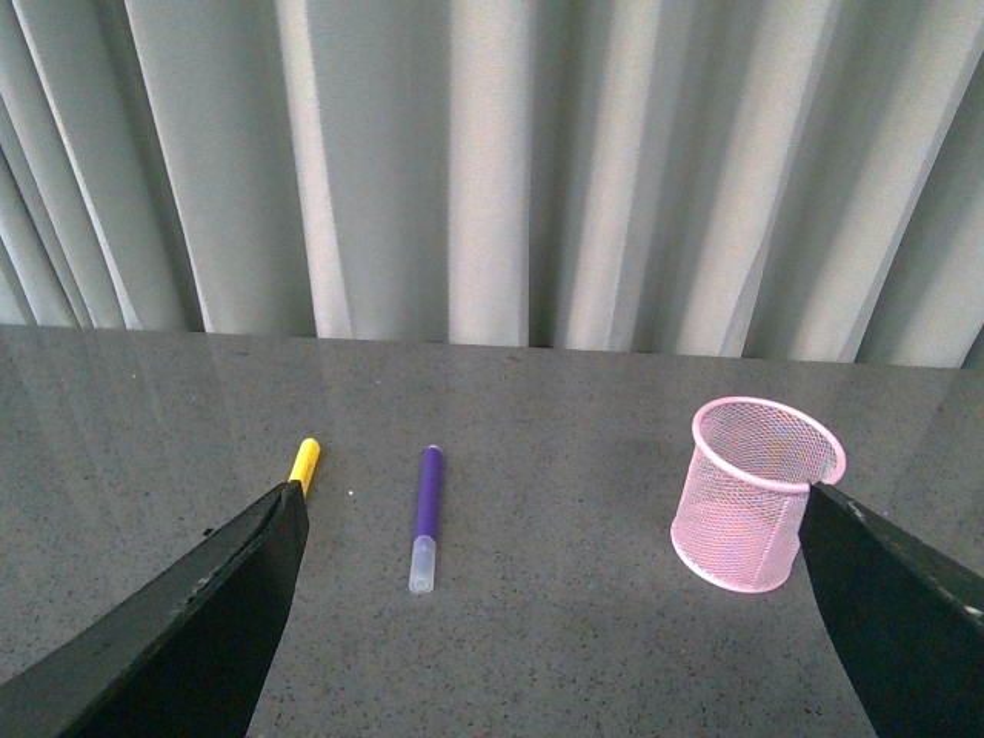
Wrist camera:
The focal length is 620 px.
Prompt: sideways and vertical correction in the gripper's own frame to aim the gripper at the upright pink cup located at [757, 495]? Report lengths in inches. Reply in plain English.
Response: In the tool frame, pointing the fingers straight at the upright pink cup located at [757, 495] calls for a shift of 5.6 inches to the right and 6.4 inches down.

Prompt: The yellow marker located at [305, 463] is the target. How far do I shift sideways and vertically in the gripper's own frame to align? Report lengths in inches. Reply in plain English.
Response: Aligning the claw with the yellow marker located at [305, 463] in the gripper's own frame takes 6.0 inches to the left and 8.8 inches down.

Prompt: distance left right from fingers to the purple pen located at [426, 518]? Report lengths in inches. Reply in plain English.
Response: The sideways correction needed to align the end effector with the purple pen located at [426, 518] is 2.1 inches to the left.

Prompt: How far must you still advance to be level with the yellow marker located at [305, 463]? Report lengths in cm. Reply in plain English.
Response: The axial distance from the jaws to the yellow marker located at [305, 463] is 29.8 centimeters.

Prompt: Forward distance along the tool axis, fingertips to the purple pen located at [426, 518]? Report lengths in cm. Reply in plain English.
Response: To be level with the purple pen located at [426, 518], the gripper must still advance 24.5 centimeters.

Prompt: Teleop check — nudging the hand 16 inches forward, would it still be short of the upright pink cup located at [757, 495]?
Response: No

